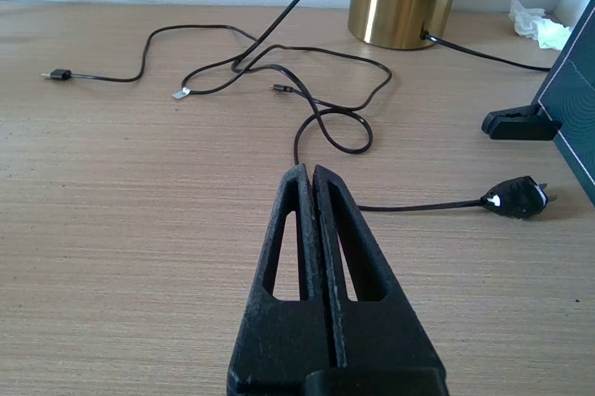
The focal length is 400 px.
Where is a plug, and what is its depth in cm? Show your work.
Location: (515, 198)
Edge pixels: (488, 208), (543, 190)
Size in the image = √((543 − 488)² + (208 − 190)²) = 58 px
True size ≈ 4.2 cm
Depth = focal length × true size / size in the image = 400 × 4.2 / 58 = 29.0 cm
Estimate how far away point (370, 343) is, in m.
0.070
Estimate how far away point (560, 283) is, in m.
0.272
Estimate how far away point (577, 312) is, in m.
0.257
